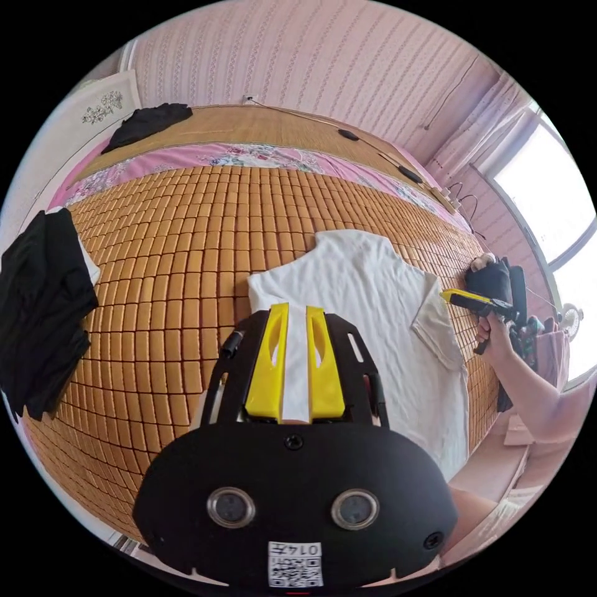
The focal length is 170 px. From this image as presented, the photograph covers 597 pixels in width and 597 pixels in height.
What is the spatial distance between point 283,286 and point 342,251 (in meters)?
0.14

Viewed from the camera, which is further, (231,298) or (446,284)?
(446,284)

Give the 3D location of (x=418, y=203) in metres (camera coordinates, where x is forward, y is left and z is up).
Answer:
(0.601, -0.527, 0.450)

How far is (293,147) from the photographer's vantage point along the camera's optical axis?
49.0 cm

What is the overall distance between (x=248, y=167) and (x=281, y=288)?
0.38 m

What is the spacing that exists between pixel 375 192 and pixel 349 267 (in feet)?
1.28

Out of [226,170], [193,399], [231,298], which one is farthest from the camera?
[226,170]

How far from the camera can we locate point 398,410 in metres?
0.25

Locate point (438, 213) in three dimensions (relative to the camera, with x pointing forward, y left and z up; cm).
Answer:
(65.0, -69.3, 45.8)

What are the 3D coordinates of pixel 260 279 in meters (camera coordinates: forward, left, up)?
(0.261, 0.061, 0.038)

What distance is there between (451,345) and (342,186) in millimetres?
528

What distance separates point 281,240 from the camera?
310 mm

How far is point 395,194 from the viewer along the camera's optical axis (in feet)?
1.79

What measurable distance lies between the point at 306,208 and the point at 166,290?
0.33 meters

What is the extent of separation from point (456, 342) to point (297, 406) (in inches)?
16.83

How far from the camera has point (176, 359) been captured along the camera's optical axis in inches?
7.58

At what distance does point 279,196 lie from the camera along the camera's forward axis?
35.6cm

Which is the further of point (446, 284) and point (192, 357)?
point (446, 284)

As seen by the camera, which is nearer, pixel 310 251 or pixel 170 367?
pixel 170 367

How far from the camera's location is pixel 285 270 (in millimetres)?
281

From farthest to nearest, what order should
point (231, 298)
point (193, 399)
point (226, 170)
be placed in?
point (226, 170), point (231, 298), point (193, 399)

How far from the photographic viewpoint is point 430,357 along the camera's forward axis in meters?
0.31

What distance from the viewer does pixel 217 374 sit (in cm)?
7.1
